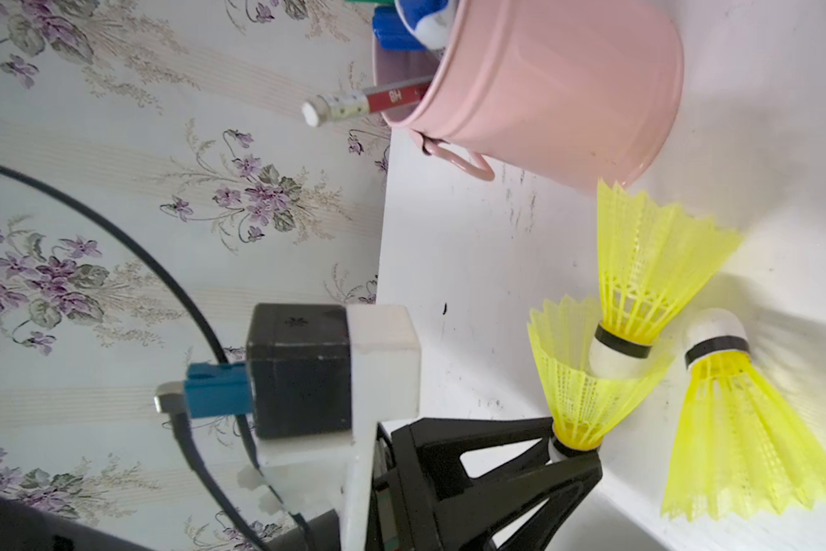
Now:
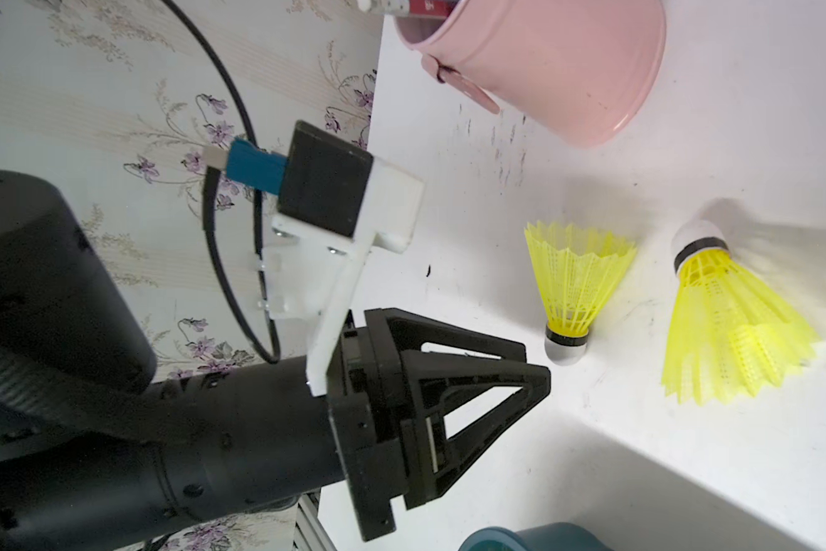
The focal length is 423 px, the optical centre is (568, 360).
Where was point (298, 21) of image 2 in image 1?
[318, 46]
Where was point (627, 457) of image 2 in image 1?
[640, 546]
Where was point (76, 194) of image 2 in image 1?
[120, 239]
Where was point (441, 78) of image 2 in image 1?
[427, 151]
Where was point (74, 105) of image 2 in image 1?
[112, 153]
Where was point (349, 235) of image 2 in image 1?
moved
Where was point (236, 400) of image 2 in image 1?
moved
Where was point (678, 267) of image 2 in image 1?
[690, 363]
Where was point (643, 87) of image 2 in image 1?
[657, 137]
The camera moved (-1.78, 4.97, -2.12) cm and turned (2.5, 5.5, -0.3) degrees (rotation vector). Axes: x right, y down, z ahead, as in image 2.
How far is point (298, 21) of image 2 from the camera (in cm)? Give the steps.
Match in image 1: (318, 46)
Lens distortion: small, but non-square pixels can throw off triangulation
Depth ≈ 49.4 cm
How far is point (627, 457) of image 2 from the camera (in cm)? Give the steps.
Match in image 1: (640, 546)
Lens distortion: small, but non-square pixels can throw off triangulation
Depth ≈ 24.2 cm
